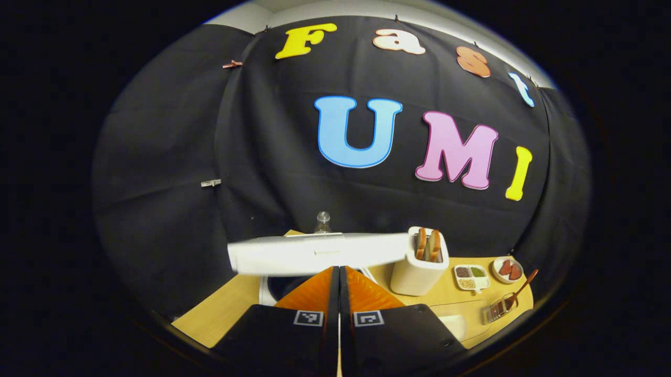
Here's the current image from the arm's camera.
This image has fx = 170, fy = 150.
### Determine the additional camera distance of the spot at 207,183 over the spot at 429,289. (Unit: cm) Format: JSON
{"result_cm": 25.8}

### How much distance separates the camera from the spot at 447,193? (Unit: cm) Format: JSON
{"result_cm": 54.1}

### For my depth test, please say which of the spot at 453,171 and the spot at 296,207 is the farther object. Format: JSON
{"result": "spot at 296,207"}

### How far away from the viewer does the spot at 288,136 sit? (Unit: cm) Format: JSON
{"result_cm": 61.0}

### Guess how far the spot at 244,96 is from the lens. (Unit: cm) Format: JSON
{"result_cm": 56.6}

